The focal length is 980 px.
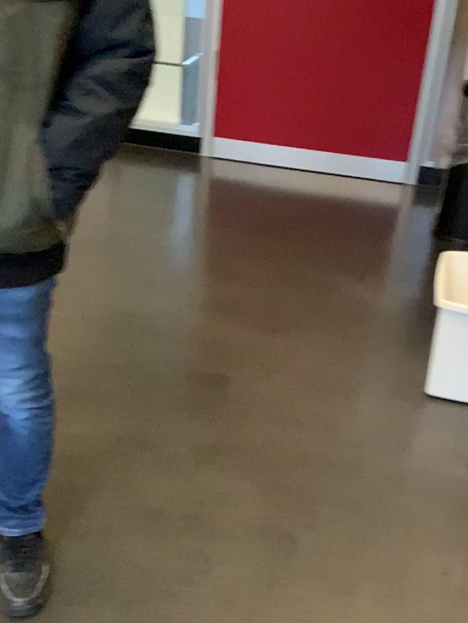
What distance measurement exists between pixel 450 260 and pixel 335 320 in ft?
1.45

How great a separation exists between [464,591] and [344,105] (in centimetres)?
292

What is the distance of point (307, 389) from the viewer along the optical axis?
290cm

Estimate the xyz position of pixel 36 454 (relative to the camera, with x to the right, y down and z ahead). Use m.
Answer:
(-0.41, 0.29, 1.98)

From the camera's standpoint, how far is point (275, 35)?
15.0 ft

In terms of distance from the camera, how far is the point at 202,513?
2.33 meters

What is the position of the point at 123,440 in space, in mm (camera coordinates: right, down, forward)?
(-294, 344, 2583)

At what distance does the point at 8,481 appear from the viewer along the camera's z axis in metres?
2.00

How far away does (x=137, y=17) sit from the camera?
1.57 m

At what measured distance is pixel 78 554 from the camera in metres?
2.16

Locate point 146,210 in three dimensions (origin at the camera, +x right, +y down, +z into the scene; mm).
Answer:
(-368, -424, 4151)

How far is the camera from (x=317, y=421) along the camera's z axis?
2.74m

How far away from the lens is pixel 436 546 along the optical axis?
2283 millimetres

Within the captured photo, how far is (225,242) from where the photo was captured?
3901 mm
